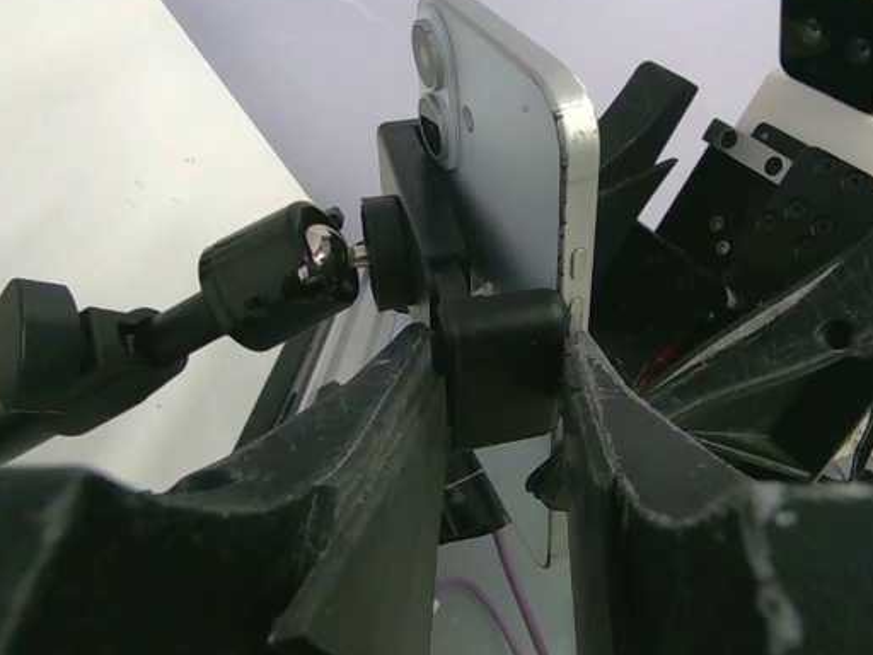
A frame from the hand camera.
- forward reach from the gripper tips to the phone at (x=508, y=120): 32 mm
